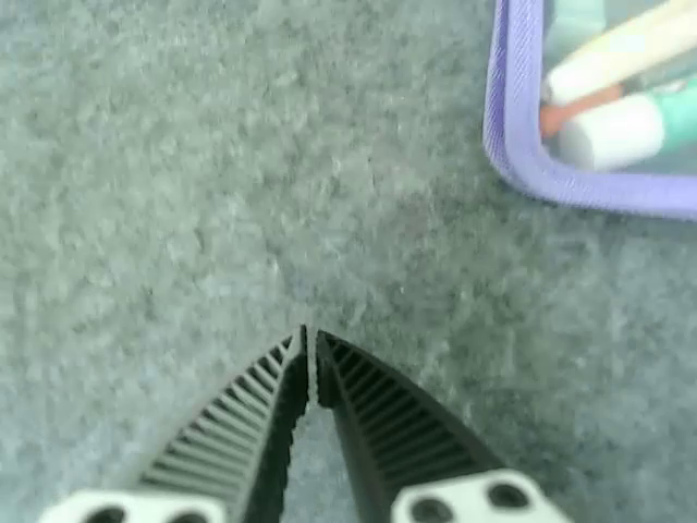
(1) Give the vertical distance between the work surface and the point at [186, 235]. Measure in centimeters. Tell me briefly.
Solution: Relative to the work surface, the height of the point at [186, 235] is 0 cm.
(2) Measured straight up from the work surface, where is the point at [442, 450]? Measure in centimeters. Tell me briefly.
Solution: The point at [442, 450] is 6 cm above the work surface.
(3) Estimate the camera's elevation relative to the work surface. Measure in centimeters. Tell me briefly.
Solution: The lens's height over the work surface is 16 cm.
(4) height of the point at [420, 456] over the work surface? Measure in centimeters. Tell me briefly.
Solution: Measured up from the work surface, the point at [420, 456] is at 6 cm.
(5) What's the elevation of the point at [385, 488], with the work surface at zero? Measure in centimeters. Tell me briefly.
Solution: The point at [385, 488] is 7 cm above the work surface.
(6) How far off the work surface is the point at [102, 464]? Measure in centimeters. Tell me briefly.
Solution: Relative to the work surface, the height of the point at [102, 464] is 0 cm.
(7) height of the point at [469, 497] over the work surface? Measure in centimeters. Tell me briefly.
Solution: The point at [469, 497] is 8 cm above the work surface.
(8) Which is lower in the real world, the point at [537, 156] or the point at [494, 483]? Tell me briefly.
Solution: The one that's lower is the point at [537, 156].
